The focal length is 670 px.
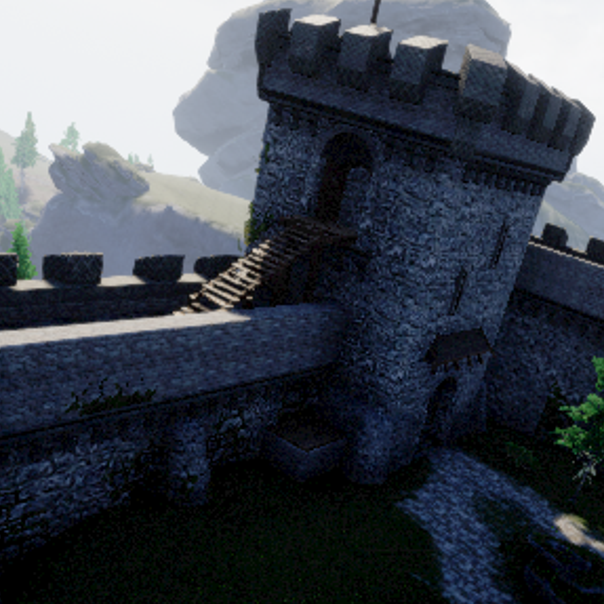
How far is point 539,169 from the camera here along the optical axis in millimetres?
31304

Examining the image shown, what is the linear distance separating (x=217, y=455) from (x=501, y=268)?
16467 mm

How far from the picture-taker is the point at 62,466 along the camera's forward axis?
21.5m

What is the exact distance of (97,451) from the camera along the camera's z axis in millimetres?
22400

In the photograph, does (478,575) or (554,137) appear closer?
(478,575)

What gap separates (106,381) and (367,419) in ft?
39.2

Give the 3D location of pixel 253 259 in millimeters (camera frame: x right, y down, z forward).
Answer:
(-1786, -1477, 28103)

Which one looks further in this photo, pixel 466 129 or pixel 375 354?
pixel 375 354

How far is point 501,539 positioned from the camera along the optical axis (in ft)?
85.6

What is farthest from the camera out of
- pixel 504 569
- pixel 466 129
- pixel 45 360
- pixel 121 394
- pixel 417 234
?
pixel 417 234

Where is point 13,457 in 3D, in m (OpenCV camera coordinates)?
(-8.27, 4.62, 20.16)

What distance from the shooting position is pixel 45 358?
19.5 metres

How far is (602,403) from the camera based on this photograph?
2745 cm

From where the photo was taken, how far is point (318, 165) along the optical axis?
3065 centimetres

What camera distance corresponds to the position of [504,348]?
40.2 meters

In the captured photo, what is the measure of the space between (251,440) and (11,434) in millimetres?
11052

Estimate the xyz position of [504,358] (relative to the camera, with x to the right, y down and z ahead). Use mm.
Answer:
(12389, 3450, 40189)

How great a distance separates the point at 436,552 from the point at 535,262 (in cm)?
2013

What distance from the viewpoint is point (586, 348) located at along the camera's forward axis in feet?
121

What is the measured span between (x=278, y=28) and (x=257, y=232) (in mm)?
8279

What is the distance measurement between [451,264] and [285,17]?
39.7ft

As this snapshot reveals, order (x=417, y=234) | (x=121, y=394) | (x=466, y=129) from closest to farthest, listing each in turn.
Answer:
1. (x=121, y=394)
2. (x=466, y=129)
3. (x=417, y=234)

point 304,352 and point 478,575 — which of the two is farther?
point 304,352
